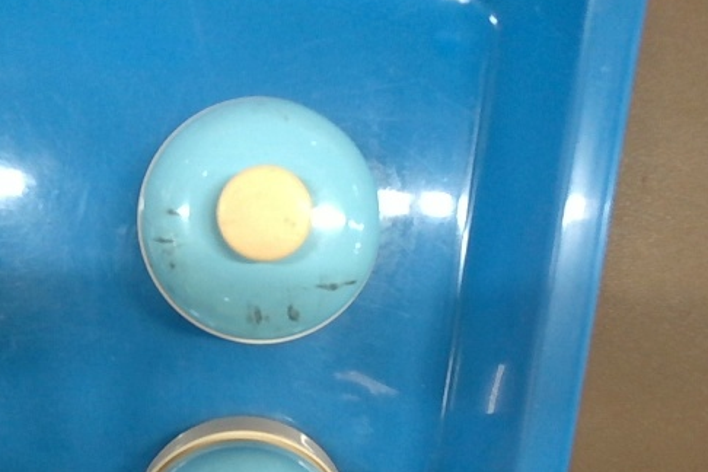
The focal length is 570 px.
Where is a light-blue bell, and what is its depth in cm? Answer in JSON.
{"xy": [258, 239], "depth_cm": 11.7}
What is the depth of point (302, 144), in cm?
12.6
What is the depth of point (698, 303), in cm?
17.2
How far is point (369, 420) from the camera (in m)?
0.167
